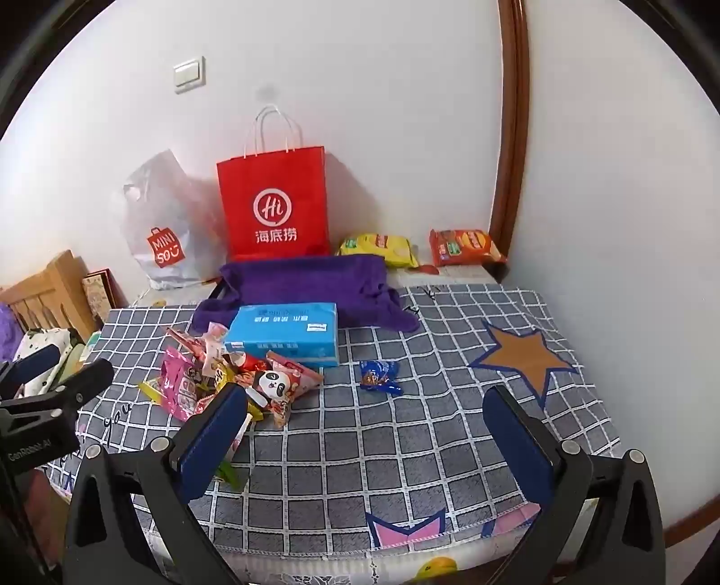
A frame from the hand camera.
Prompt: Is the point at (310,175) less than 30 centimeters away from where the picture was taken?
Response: no

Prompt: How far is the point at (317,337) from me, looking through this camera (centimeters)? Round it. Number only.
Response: 36

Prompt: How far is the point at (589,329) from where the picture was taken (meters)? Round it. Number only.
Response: 0.42

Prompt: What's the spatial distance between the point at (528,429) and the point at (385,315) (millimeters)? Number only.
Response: 377

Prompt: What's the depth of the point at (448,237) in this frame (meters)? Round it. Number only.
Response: 0.68

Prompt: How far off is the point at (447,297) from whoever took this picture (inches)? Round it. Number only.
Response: 21

